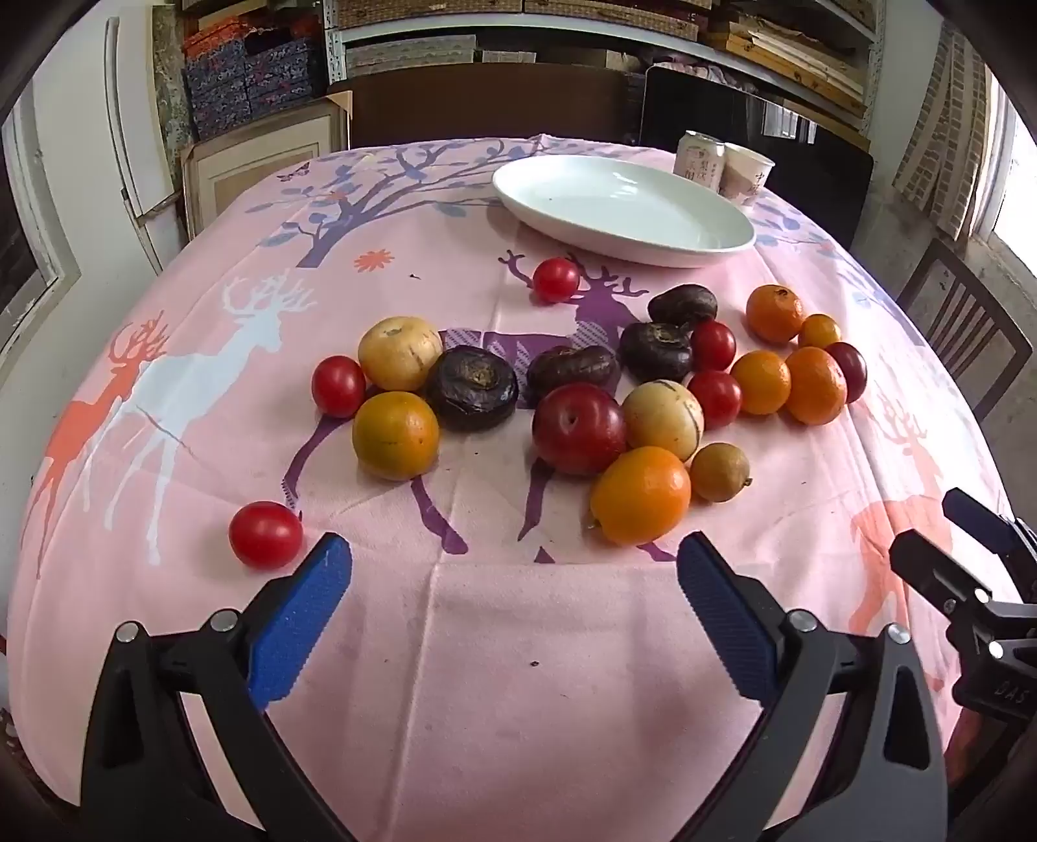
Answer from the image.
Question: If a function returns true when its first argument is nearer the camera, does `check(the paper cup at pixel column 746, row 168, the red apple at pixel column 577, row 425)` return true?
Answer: No

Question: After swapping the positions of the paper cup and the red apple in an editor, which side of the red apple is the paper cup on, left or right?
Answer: Left

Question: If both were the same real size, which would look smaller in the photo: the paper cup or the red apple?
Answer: The paper cup

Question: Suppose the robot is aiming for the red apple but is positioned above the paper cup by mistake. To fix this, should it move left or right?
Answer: Left

